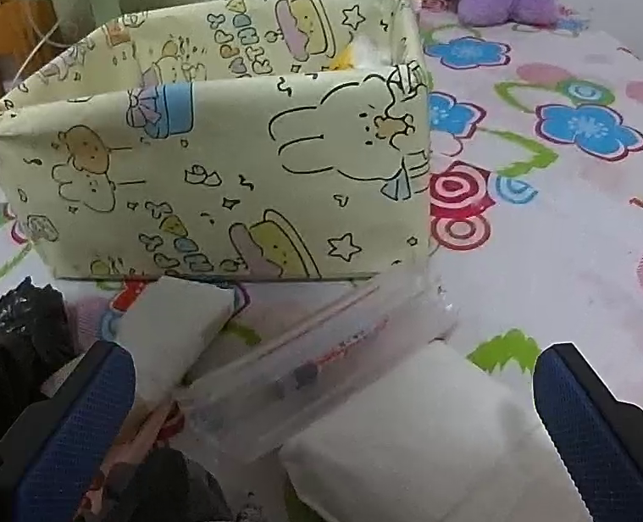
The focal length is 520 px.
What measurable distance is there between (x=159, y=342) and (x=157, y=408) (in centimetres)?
2.5

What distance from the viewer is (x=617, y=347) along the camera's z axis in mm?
180

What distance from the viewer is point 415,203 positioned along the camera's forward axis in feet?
0.643

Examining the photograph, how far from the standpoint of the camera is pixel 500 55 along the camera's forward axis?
0.425 m

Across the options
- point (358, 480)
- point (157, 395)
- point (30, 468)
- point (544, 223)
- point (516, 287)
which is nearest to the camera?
point (30, 468)

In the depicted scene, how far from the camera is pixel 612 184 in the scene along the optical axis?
0.260 meters

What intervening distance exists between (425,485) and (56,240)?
19.5 centimetres

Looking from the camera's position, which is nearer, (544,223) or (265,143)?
(265,143)

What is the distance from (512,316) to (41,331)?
19.0 cm

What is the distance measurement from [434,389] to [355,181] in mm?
80

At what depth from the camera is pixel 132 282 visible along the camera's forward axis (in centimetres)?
24.7

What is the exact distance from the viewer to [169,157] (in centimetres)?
19.2

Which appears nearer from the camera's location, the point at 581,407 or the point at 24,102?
the point at 581,407

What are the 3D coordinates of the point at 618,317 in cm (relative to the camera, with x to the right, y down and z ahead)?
(12.3, 2.6, 19.2)

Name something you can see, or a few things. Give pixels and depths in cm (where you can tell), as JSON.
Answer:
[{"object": "clear plastic packet", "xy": [329, 352]}, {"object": "white tissue pack", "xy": [440, 480], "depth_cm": 13.0}]

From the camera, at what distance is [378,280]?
0.195 meters

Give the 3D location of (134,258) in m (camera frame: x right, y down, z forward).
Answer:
(-0.087, 0.000, 0.232)

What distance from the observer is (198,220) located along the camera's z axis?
0.694 feet
